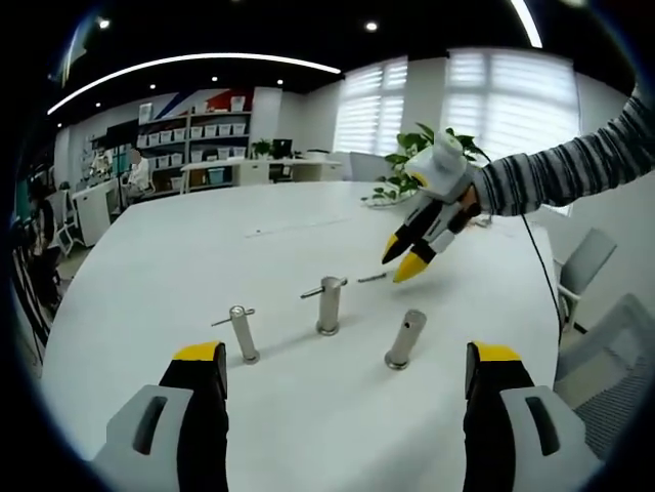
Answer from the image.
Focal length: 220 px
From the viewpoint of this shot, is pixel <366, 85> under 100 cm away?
no
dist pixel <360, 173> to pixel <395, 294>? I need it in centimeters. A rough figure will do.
~122 cm
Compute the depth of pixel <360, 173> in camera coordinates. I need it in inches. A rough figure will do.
~54 in
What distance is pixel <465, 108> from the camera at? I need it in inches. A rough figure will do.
~73 in
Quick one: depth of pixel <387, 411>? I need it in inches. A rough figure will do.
~6 in
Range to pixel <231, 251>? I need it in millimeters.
~364 mm
